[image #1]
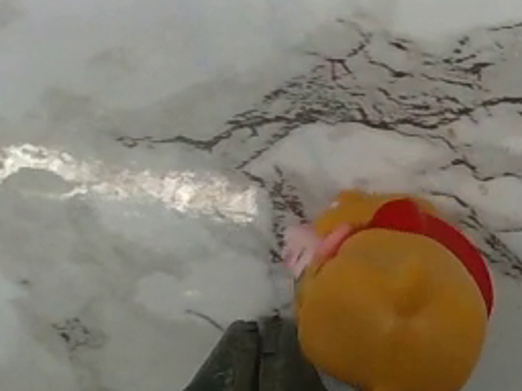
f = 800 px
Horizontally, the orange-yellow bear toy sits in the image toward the right.
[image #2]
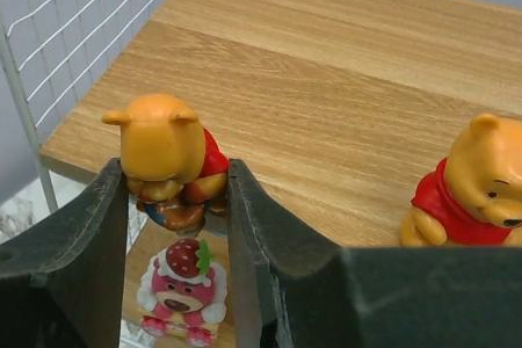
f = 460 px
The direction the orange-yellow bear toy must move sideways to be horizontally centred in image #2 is right.
